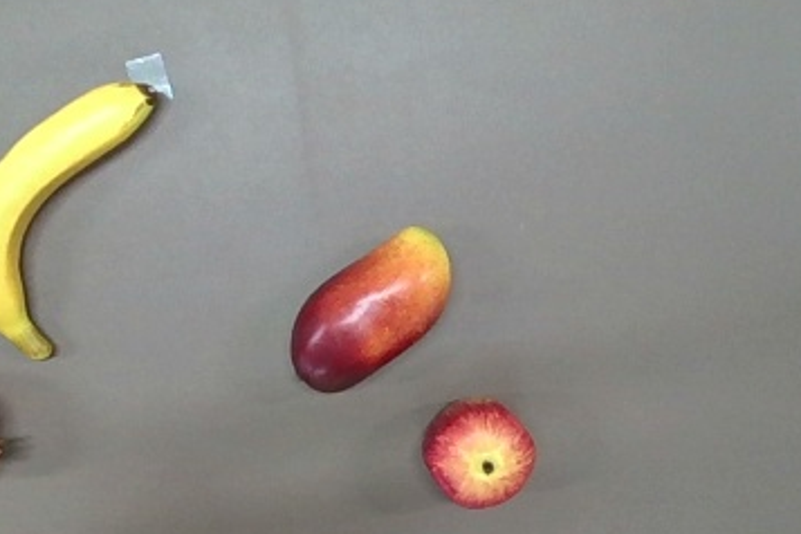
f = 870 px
After a horizontal flip of the picture, would the banana sit further to the left or right than the apple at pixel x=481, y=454? Answer: Right
Reading the picture upward from its lower edge, which comes last, the banana or the apple? Answer: The banana
Which way should the wrist camera pan, left or right, to push the banana out of the image soonest? Answer: Right
